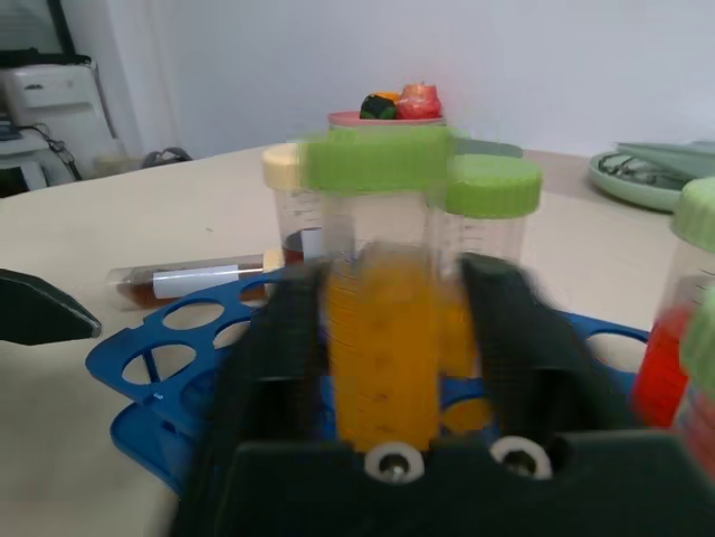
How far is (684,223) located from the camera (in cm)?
11.8

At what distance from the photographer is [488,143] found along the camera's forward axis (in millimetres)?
706

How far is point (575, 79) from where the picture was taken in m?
0.598

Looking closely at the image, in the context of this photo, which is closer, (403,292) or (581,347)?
(581,347)

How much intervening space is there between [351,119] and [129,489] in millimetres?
655

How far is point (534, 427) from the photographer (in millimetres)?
74

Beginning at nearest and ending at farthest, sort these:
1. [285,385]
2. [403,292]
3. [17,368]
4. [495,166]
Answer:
[285,385], [403,292], [495,166], [17,368]

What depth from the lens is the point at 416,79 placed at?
77.0cm

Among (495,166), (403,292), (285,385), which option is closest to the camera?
(285,385)

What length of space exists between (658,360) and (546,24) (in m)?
0.617

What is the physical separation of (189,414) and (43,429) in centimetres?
10.9

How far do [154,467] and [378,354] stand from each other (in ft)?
0.404

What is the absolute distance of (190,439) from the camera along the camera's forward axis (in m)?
0.139

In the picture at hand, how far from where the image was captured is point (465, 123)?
2.417 ft

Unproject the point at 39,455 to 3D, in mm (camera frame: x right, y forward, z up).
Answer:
(-136, 188, -82)

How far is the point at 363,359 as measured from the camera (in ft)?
0.360

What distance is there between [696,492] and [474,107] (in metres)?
0.742

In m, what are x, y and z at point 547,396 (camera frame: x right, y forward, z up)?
(0.032, 0.074, -0.022)

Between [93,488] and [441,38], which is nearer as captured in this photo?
[93,488]

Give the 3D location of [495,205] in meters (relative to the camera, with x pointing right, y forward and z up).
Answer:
(0.041, 0.129, 0.018)

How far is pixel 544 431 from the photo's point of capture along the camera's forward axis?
75 mm

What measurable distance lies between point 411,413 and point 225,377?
59mm

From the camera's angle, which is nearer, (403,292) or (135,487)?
(403,292)
